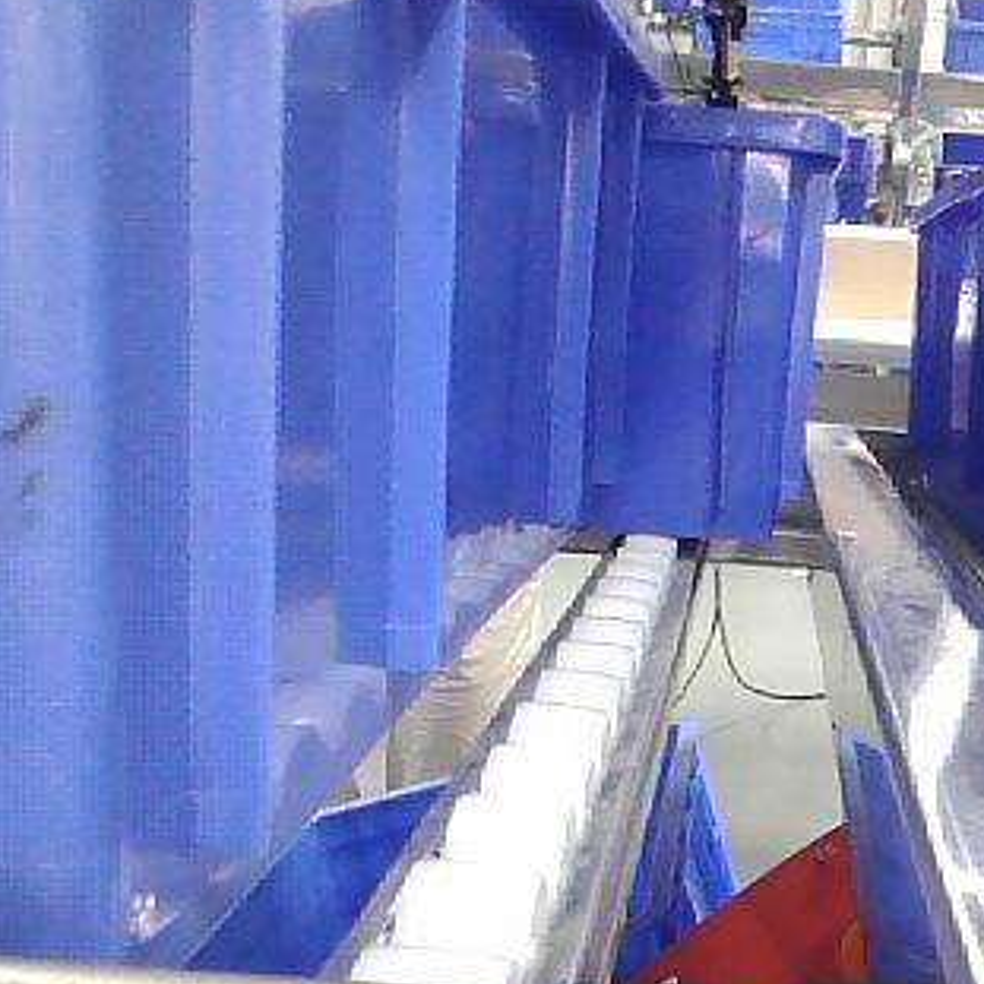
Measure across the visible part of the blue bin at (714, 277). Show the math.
True span ~ 18.1 cm
Endpoints: (685, 532), (734, 111)
Span in the image = sqrt((734 - 685)**2 + (532 - 111)**2) = 424 px
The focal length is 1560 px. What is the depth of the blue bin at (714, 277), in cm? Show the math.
Depth = focal length * true span / span in the image = 1560 * 18.1 / 424 = 66.6 cm
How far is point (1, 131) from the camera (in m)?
0.185
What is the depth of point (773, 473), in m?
0.705
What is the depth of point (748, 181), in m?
0.667
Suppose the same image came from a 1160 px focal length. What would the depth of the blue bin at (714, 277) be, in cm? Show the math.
Depth = focal length * true span / span in the image = 1160 * 18.1 / 424 = 49.5 cm
